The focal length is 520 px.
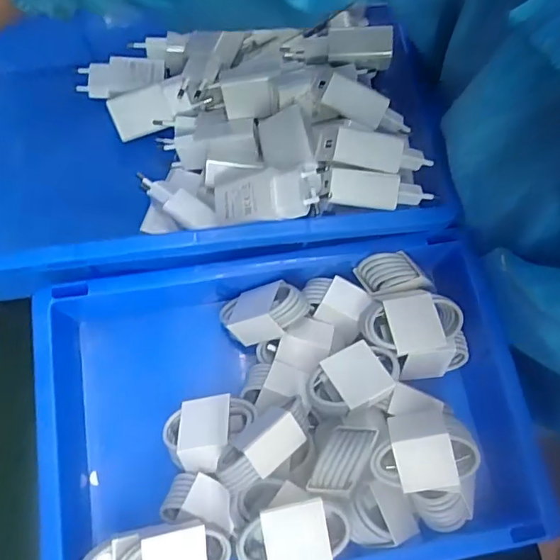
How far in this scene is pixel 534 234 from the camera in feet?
0.901

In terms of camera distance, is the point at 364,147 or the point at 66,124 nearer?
the point at 364,147

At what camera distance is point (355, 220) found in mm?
342

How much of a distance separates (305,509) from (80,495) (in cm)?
16.2

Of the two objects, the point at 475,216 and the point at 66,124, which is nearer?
the point at 475,216

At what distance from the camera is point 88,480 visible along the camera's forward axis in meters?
0.353

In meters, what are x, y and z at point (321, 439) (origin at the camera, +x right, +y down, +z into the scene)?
(0.028, 0.107, 0.346)

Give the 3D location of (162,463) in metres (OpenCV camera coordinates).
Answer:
(-0.083, 0.130, 0.363)

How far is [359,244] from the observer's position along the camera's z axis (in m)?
0.362

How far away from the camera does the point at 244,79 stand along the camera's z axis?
1.275ft

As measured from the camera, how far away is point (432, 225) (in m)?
0.350

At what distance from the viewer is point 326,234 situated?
342mm

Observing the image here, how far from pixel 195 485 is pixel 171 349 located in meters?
0.103

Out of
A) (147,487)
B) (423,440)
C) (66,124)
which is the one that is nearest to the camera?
(423,440)

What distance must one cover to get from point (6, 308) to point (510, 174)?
36.5cm

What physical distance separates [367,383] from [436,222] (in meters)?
0.118

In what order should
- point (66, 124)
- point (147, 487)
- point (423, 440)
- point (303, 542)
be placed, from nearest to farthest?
1. point (303, 542)
2. point (423, 440)
3. point (147, 487)
4. point (66, 124)

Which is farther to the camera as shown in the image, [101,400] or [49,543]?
[101,400]

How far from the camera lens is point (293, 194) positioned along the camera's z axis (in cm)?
33.5

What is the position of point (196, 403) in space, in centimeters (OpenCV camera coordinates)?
(-5.8, 8.5, 35.4)

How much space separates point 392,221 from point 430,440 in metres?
0.142

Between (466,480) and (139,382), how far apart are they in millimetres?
234

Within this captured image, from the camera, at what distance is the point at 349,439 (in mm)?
298
